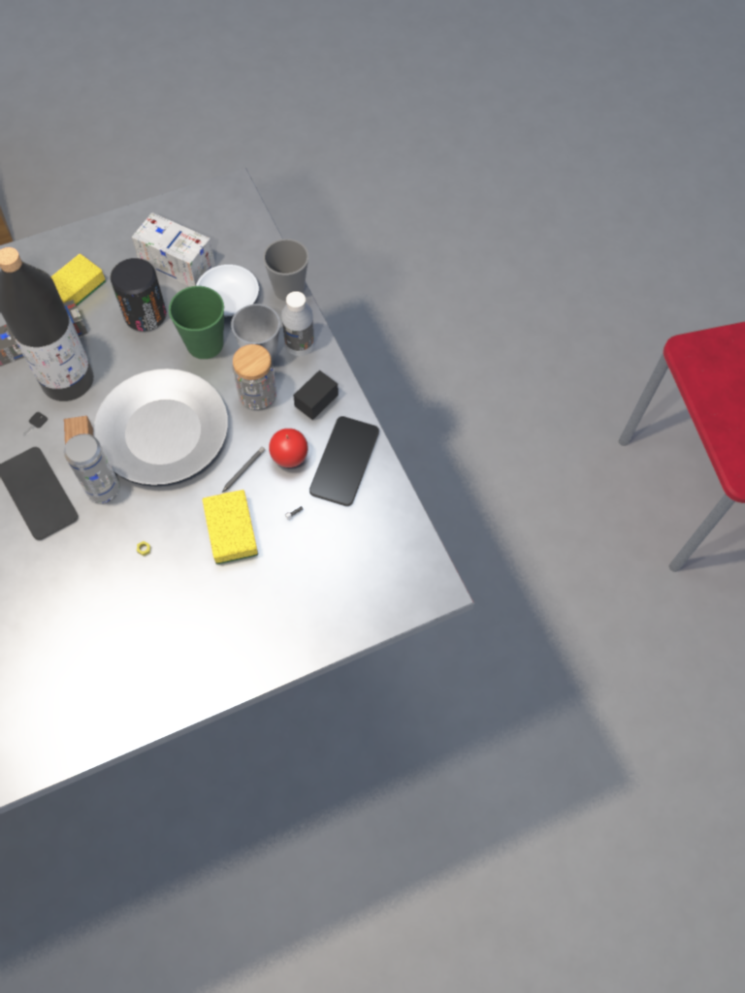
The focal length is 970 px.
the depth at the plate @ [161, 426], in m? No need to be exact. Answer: 1.6 m
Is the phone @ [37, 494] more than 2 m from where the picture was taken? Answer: No
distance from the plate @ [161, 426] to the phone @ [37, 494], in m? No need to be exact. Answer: 0.2 m
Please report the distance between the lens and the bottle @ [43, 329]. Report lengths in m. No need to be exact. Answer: 1.4 m
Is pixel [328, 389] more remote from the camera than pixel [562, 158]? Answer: No
